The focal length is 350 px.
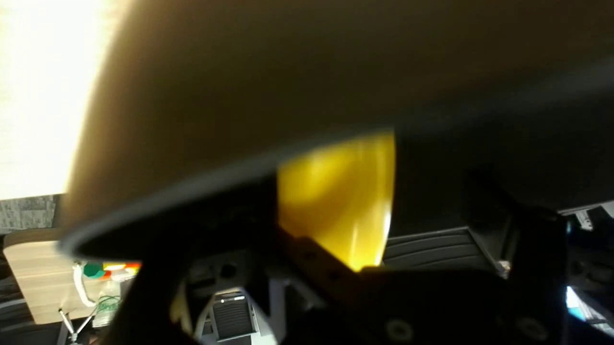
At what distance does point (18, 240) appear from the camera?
2.216 feet

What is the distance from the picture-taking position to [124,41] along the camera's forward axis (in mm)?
105

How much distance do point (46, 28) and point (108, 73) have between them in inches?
0.79

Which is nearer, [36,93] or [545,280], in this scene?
[545,280]

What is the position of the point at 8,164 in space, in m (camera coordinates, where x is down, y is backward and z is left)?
(-0.004, -0.147, 0.125)

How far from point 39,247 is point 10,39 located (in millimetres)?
783

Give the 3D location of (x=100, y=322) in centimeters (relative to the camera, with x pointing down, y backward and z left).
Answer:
(46.7, -110.6, 65.7)

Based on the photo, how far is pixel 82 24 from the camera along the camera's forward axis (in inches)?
3.82

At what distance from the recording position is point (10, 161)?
0.145m

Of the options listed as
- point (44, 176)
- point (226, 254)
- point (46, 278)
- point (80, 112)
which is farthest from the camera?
point (46, 278)

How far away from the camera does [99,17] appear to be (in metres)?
0.096

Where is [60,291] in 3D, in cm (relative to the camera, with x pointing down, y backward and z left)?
(35.9, -107.7, 76.0)

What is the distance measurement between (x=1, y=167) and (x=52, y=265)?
856mm

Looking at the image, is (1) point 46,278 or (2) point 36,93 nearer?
(2) point 36,93

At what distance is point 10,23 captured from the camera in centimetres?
9.2

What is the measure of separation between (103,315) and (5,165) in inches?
45.95

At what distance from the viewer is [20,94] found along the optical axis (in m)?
0.115

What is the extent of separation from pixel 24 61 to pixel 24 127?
36mm

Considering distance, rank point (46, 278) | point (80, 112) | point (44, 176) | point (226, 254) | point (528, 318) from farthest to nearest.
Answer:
point (46, 278), point (44, 176), point (80, 112), point (226, 254), point (528, 318)

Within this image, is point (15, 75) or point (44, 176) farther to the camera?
point (44, 176)

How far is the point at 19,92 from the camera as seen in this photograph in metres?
0.114

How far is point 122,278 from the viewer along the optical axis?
0.967 meters
